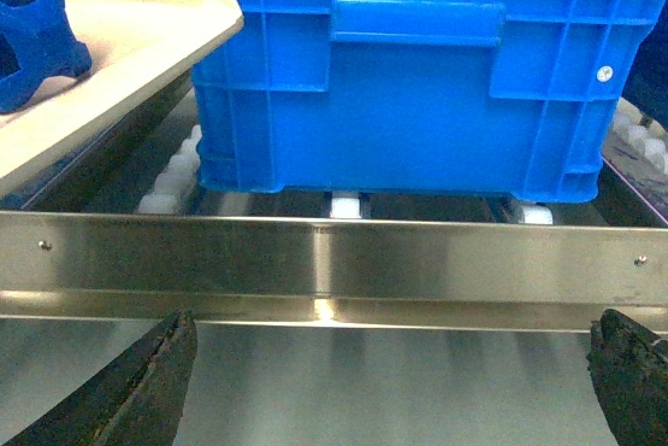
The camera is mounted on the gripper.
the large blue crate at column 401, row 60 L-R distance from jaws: 25 millimeters right.
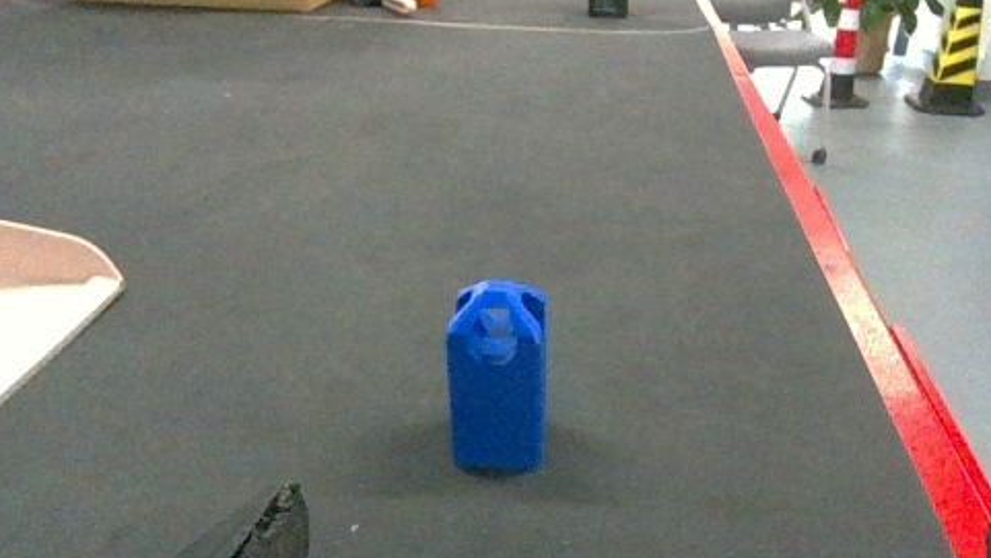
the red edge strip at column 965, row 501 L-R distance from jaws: 187 millimeters right.
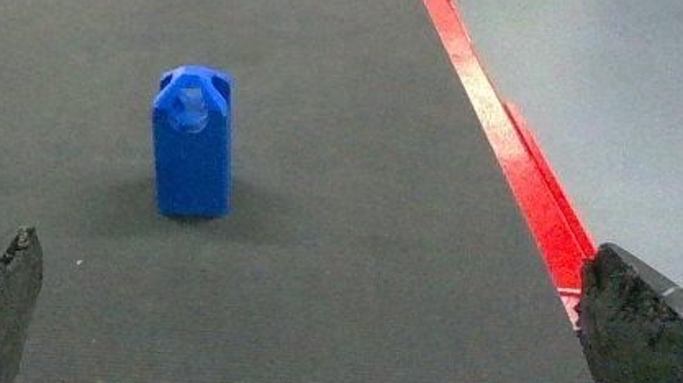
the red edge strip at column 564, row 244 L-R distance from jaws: 186 millimeters right.
